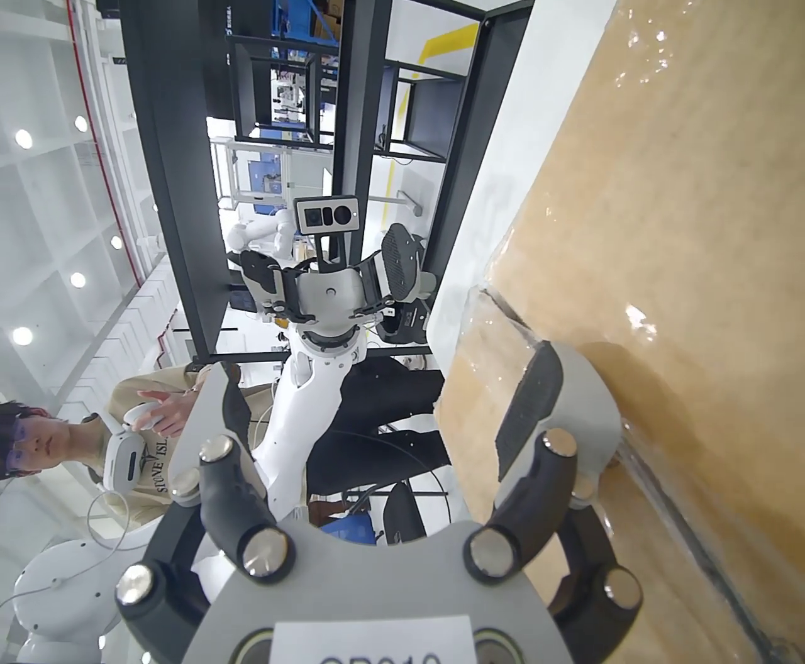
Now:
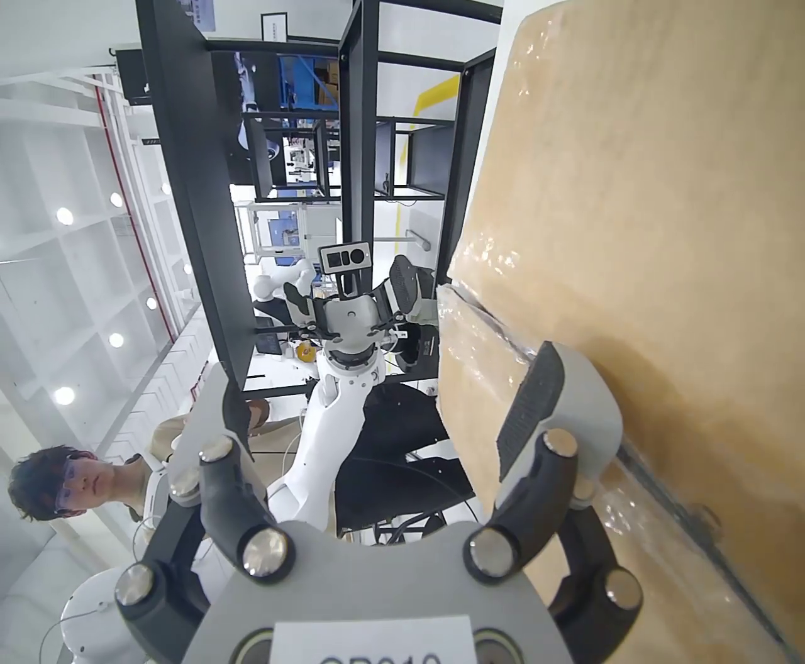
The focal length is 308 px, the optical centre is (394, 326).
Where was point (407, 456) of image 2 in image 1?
[381, 428]
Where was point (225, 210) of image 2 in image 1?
[199, 150]
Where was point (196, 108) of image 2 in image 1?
[171, 23]
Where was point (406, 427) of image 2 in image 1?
[382, 401]
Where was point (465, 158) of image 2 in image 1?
[474, 121]
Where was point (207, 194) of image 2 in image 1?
[177, 129]
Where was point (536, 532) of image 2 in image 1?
on the gripper
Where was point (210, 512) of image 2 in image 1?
on the gripper
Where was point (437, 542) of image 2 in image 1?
on the gripper
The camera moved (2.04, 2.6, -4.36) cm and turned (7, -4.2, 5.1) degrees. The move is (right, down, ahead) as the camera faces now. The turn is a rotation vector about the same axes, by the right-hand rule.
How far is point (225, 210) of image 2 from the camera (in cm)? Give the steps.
Match in image 1: (199, 150)
Lens distortion: too large to triangulate
Estimated depth ≈ 67.8 cm
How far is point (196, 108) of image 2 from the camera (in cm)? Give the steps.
Match in image 1: (171, 23)
Lens distortion: too large to triangulate
Estimated depth ≈ 54.3 cm
